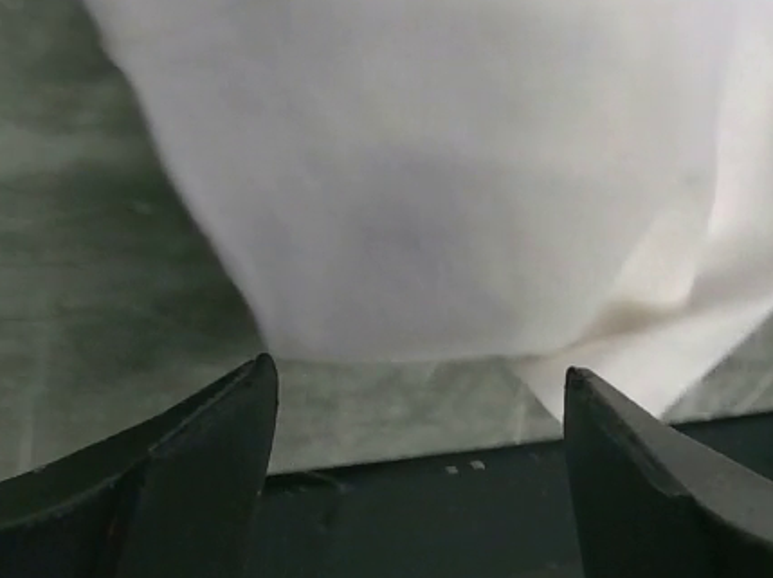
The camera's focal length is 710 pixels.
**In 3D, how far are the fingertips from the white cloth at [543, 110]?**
around 8.1 cm

